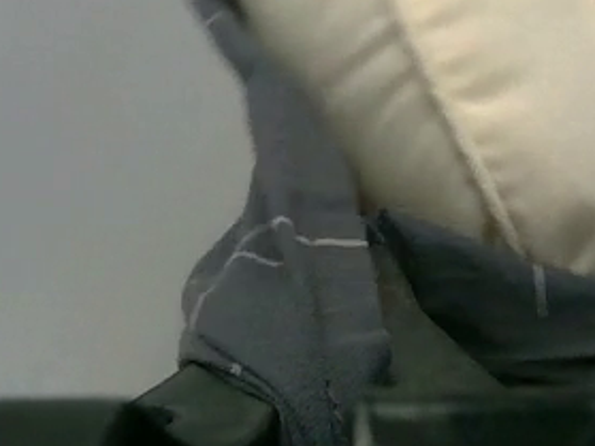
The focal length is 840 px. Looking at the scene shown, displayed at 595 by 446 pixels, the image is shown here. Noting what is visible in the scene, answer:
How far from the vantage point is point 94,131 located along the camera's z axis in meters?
0.696

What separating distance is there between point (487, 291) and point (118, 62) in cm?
59.9

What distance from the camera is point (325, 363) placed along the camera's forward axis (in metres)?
0.095

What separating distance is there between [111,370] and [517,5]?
2.284 feet

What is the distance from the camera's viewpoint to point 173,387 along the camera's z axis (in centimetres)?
8.7

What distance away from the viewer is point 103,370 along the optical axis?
31.06 inches

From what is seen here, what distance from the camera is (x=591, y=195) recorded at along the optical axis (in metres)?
0.141

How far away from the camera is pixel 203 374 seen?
0.090 meters

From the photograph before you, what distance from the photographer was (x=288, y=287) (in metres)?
0.111

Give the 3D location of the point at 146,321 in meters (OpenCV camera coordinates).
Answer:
(-0.138, 0.090, 0.797)

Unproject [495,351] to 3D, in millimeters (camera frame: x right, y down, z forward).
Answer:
(33, 21, 137)

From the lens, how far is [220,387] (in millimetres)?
86

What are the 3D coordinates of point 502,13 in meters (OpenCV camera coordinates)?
(0.039, -0.039, 0.153)

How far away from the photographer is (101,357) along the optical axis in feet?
2.567

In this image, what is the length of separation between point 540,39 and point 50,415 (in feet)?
0.439

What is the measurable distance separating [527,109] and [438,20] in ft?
0.079
